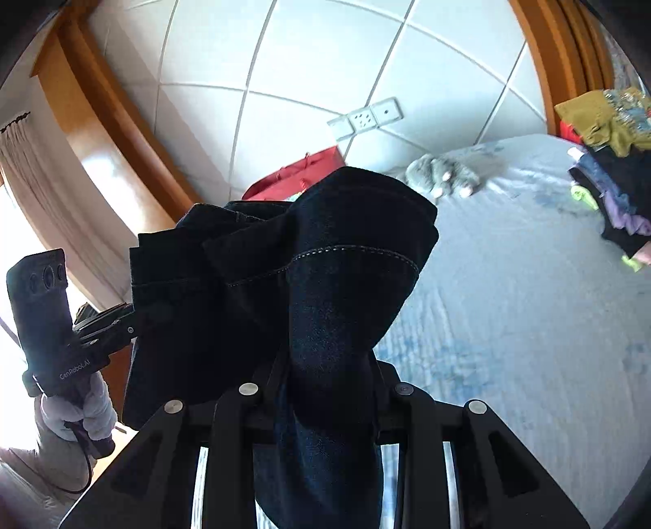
Check if the jeans at pixel 342,261 is closer to camera than point 243,125.
Answer:
Yep.
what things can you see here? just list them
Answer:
dark denim, black gripper, bed, plush toy, red bag, pile of clothes, wall sockets, curtain, gloved hand
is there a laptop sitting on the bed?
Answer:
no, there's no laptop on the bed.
Along the viewing direction, how far away is the grey plush toy at pixel 444,177? [centimetres] Just the number.
Answer:
42.3
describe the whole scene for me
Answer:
a black gripper is holding up a piece of dark denim clothing in front of a bed with a light blue sheet. a grey stuffed toy and a pile of colourful clothes lie on the bed, with a red bag by the padded white headboard. on the left, a gloved hand holds another black device near a bright window with a curtain.
